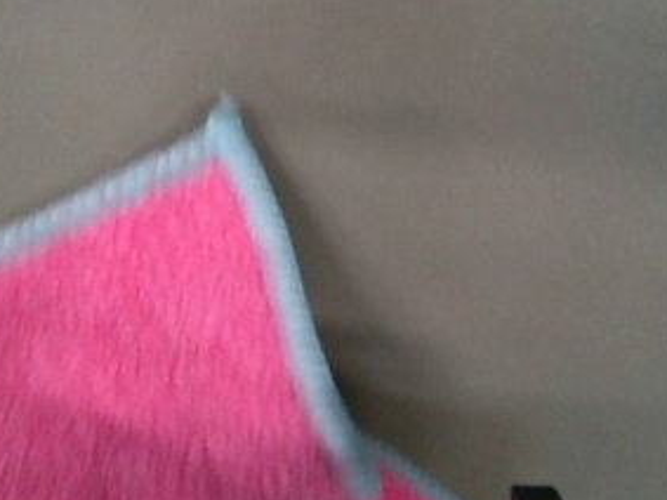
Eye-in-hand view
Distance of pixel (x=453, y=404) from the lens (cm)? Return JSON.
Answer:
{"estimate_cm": 18.7}
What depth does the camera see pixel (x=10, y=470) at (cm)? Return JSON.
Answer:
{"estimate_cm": 17.7}
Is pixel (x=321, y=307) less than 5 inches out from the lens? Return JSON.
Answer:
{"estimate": false}
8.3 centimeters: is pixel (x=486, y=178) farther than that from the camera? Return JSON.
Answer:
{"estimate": true}
